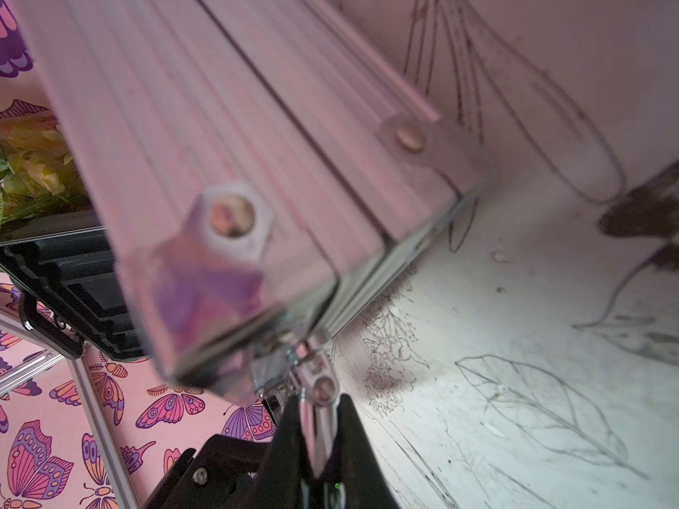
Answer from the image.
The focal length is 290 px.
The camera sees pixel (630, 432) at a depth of 0.077 m.
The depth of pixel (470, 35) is 0.062 m.
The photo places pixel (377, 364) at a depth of 0.174 m.
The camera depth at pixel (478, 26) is 0.060 m.
